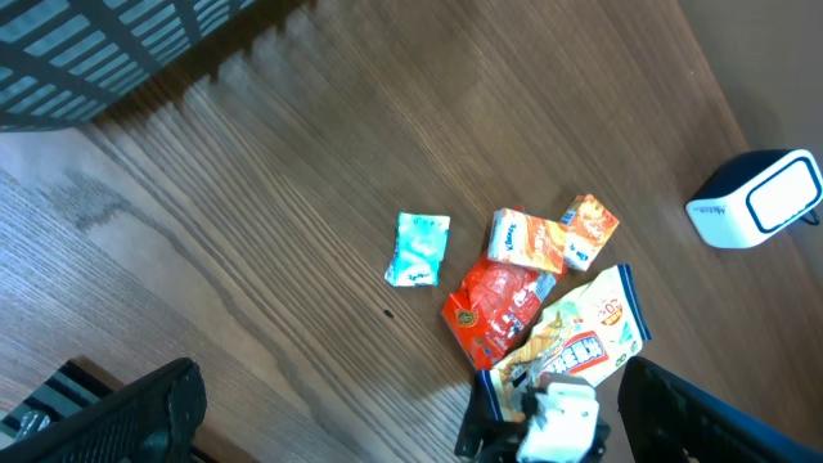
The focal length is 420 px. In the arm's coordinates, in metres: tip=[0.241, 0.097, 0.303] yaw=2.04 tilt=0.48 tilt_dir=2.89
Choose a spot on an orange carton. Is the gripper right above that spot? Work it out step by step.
Orange carton: at (589, 223)
Going straight down, the gripper lands at: (302, 234)
Error right in the picture ≈ 0.311 m
Error up in the picture ≈ 0.007 m
Picture right, in the arm's axes = (cos(yaw), sin(yaw)) = (cos(2.04), sin(2.04)) = (-0.452, 0.892)
Picture up, in the arm's axes = (-sin(yaw), cos(yaw)) = (-0.892, -0.452)
Move = error right × picture right + error up × picture up = 0.311 × (-0.452, 0.892) + 0.007 × (-0.892, -0.452) = (-0.147, 0.274) m
Target = tip + move = (0.241, 0.097) + (-0.147, 0.274) = (0.094, 0.371) m
Length of the move = √((-0.147)² + 0.274²) = 0.311 m
Lined up (within 0.02 m)? 0.311 ≥ 0.02, so no
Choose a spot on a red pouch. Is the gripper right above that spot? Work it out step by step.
Red pouch: at (495, 302)
Going straight down, the gripper lands at: (302, 234)
Error right in the picture ≈ 0.189 m
Error up in the picture ≈ -0.072 m
Picture right, in the arm's axes = (cos(yaw), sin(yaw)) = (cos(2.04), sin(2.04)) = (-0.452, 0.892)
Picture up, in the arm's axes = (-sin(yaw), cos(yaw)) = (-0.892, -0.452)
Move = error right × picture right + error up × picture up = 0.189 × (-0.452, 0.892) + (-0.072) × (-0.892, -0.452) = (-0.021, 0.201) m
Target = tip + move = (0.241, 0.097) + (-0.021, 0.201) = (0.220, 0.298) m
Length of the move = √((-0.021)² + 0.201²) = 0.202 m
Lined up (within 0.02 m)? 0.202 ≥ 0.02, so no
